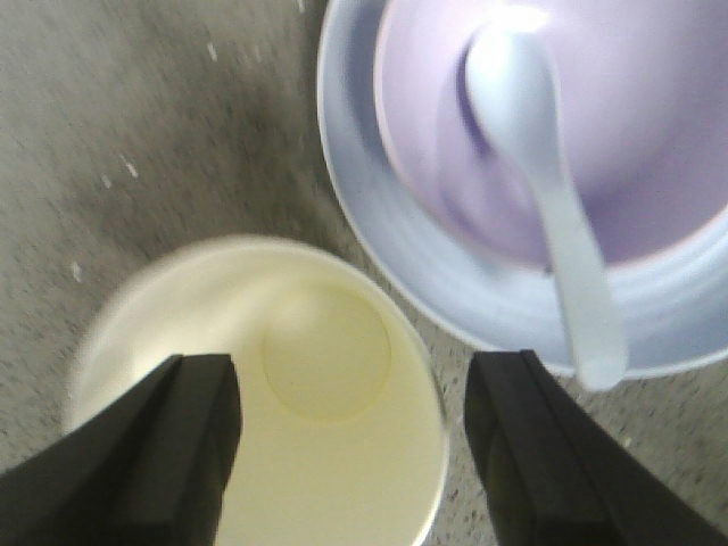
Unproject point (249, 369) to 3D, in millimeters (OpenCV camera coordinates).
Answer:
(-41, 49, 229)

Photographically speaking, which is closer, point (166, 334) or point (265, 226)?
point (166, 334)

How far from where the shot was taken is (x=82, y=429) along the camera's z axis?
0.265 feet

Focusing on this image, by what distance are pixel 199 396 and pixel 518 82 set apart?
8.03 inches

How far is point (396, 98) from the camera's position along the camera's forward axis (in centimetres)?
22.7

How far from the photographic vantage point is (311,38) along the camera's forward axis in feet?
0.868

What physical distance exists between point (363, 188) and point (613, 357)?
11.6cm

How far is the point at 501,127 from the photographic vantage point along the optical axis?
233 millimetres

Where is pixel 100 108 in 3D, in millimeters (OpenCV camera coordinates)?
(-123, -69, 278)

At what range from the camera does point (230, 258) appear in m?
0.149

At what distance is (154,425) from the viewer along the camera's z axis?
8.7 centimetres

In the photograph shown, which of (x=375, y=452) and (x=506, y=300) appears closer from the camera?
(x=375, y=452)

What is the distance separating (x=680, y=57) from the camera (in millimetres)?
218

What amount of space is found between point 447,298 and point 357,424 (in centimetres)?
6.4

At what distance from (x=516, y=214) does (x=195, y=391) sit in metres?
0.176

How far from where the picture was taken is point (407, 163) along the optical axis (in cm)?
20.6

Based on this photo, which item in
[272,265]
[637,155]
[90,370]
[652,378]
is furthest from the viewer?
[652,378]

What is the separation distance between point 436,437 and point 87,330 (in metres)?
0.198

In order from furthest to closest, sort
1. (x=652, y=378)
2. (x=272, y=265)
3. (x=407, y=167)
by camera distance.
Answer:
(x=652, y=378), (x=407, y=167), (x=272, y=265)

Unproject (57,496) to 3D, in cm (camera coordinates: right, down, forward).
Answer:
(-3.4, 2.8, 6.5)

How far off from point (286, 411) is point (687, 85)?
20.2 centimetres

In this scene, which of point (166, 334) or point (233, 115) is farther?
point (233, 115)

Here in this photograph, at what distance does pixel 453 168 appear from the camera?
0.243m
